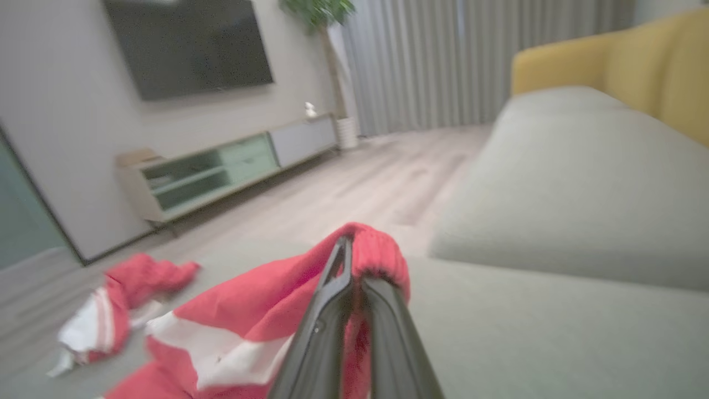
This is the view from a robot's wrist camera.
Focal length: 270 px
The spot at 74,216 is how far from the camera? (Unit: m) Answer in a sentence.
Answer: Seen from the camera, the spot at 74,216 lies at a depth of 1.619 meters.
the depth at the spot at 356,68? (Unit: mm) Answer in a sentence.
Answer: Relative to the camera, the spot at 356,68 sits at a depth of 3735 millimeters.
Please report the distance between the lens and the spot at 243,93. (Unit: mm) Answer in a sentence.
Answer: The distance between the lens and the spot at 243,93 is 2451 millimeters.
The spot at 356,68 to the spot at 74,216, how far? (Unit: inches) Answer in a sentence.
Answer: The distance from the spot at 356,68 to the spot at 74,216 is 135.7 inches.
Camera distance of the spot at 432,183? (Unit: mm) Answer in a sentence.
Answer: The spot at 432,183 sits 1705 millimeters from the camera.
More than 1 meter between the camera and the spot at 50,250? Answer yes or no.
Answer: yes
